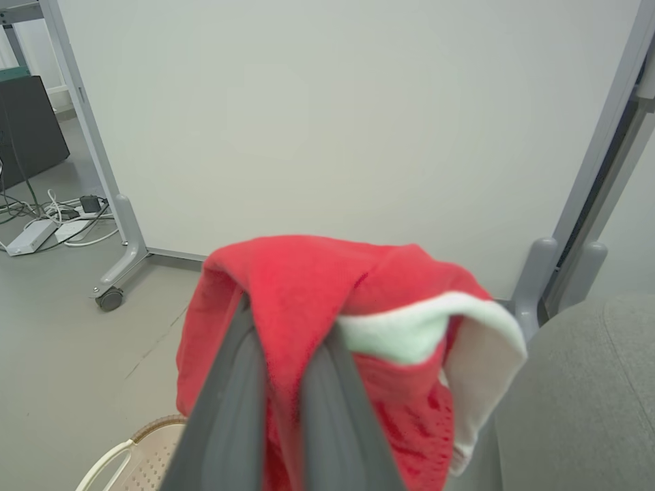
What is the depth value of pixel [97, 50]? ~23.9 in
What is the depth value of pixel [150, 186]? ~30.4 in
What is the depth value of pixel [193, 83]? ~24.1 in
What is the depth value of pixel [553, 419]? ~13.5 in
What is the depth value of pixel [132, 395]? ~24.0 in
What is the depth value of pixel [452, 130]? ~22.7 in
